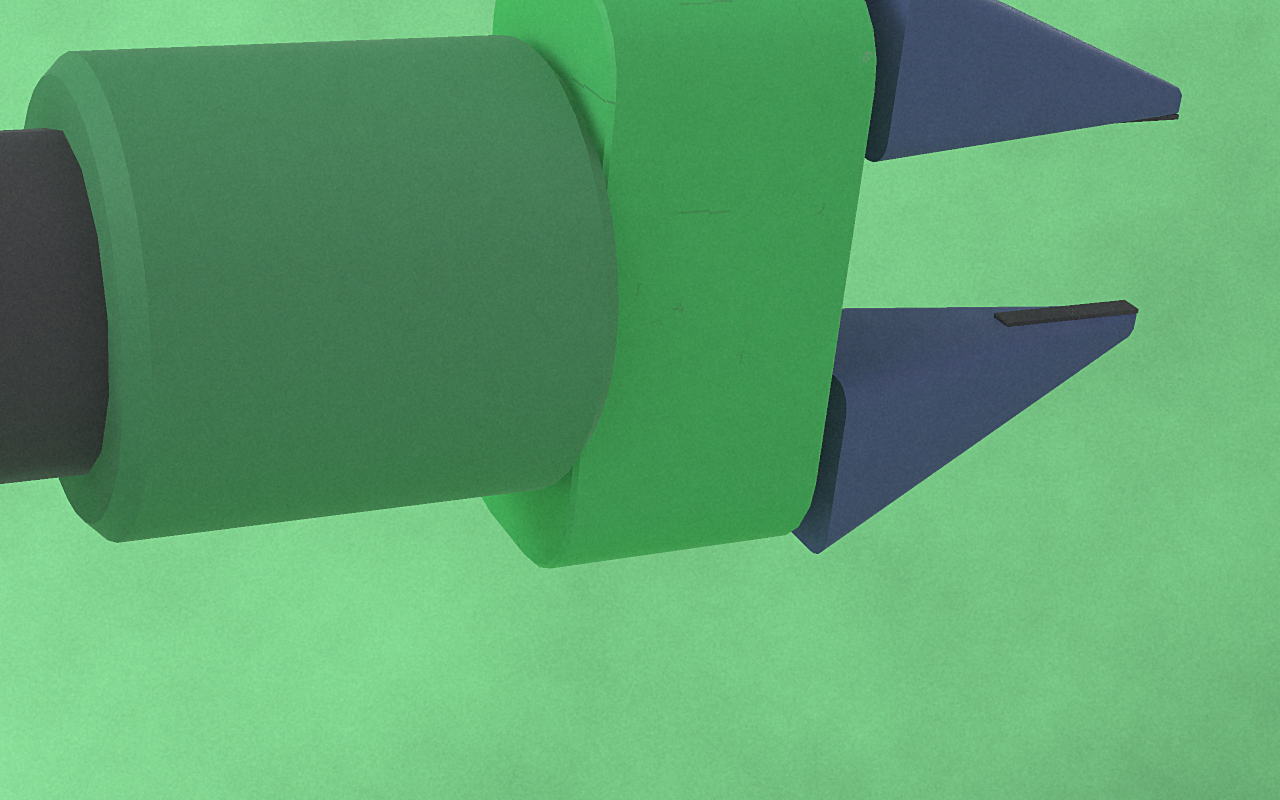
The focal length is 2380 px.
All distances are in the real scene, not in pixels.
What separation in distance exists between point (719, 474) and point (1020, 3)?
216 millimetres

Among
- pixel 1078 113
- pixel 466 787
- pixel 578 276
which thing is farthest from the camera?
pixel 466 787

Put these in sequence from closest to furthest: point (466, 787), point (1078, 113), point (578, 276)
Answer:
point (578, 276), point (1078, 113), point (466, 787)

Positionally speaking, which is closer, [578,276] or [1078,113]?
[578,276]

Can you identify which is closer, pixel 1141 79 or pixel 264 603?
pixel 1141 79

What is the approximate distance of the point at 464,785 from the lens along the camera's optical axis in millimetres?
467

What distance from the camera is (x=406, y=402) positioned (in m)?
0.323

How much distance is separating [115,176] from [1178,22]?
1.004ft

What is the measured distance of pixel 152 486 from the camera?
0.314 meters

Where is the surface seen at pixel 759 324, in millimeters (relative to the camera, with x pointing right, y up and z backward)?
(18, 11, -358)

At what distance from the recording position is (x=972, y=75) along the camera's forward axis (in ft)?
1.196

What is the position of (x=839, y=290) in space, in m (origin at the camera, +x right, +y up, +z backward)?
(0.030, 0.017, -0.361)

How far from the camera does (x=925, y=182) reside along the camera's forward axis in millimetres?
523

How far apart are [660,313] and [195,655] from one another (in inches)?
6.79

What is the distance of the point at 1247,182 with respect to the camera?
521mm

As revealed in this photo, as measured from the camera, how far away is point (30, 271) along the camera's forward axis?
0.307 m

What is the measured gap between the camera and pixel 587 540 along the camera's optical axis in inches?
14.26

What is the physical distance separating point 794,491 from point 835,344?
0.025m

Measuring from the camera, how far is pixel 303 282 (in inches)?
12.25

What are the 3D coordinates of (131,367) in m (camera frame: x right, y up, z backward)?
(-0.065, 0.004, -0.305)

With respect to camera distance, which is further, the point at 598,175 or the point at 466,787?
the point at 466,787

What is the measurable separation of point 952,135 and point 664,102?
56 mm

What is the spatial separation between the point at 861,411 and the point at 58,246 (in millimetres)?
134
